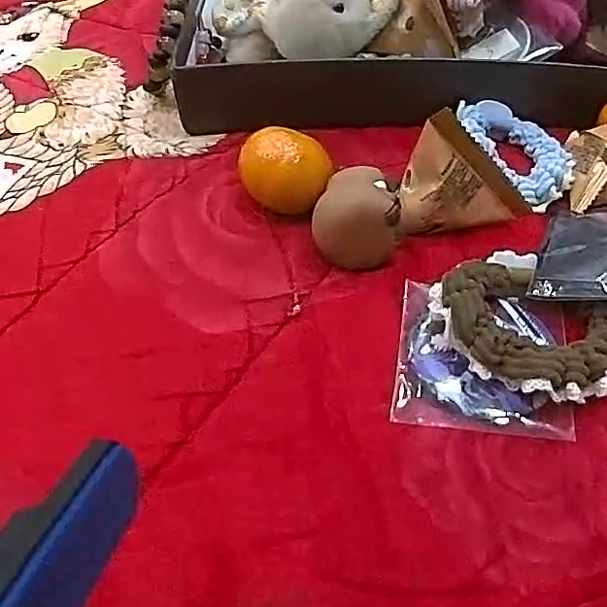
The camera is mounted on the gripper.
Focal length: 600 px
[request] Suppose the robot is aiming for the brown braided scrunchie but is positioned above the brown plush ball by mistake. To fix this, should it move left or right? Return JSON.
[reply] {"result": "right"}
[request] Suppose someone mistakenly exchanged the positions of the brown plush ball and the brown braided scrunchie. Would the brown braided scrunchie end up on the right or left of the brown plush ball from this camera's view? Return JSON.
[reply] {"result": "left"}
